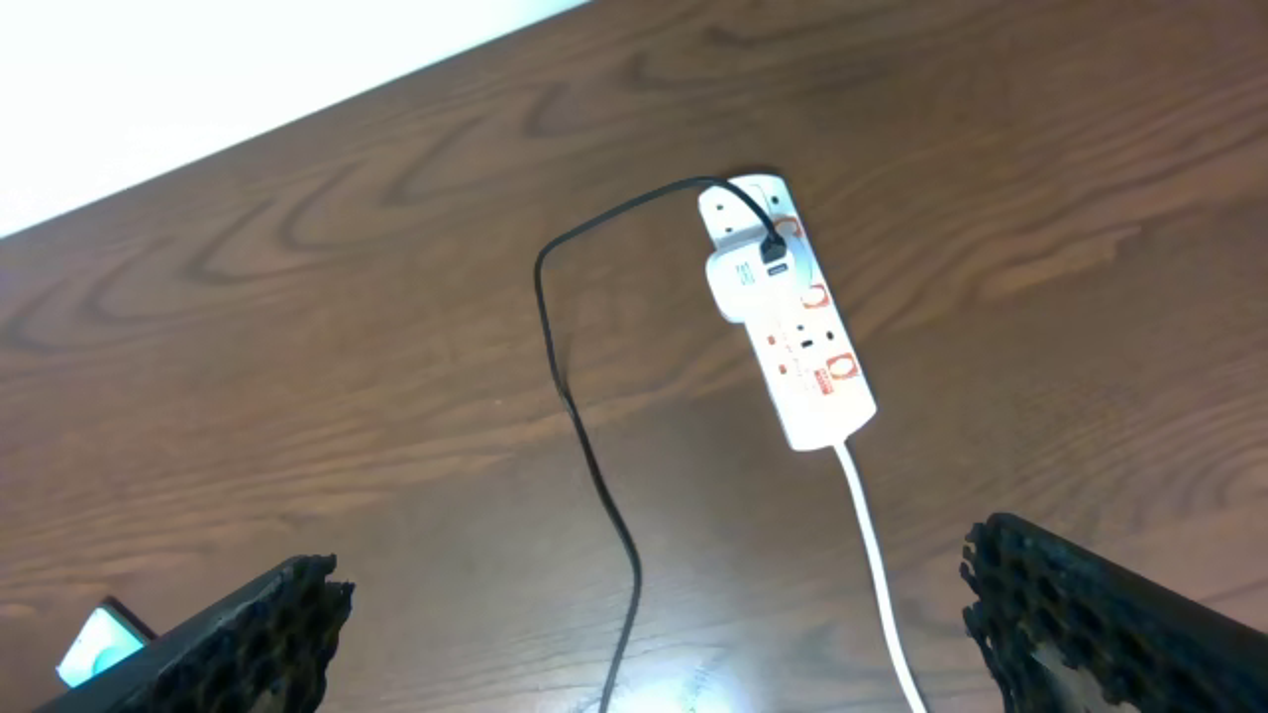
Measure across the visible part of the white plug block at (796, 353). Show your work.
Physical size ≈ 19.7 cm
Endpoints: (731, 194), (834, 445)
Apparent size = √((834 − 731)² + (445 − 194)²) = 271 px
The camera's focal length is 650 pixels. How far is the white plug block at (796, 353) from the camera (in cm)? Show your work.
Distance = focal length × physical size ÷ apparent size = 650 × 19.7 ÷ 271 = 47.3 cm
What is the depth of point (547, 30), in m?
0.557
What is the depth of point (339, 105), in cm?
57.9
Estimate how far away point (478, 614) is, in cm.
49.2
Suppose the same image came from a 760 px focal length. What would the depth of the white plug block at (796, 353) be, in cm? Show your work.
Distance = focal length × physical size ÷ apparent size = 760 × 19.7 ÷ 271 = 55.2 cm
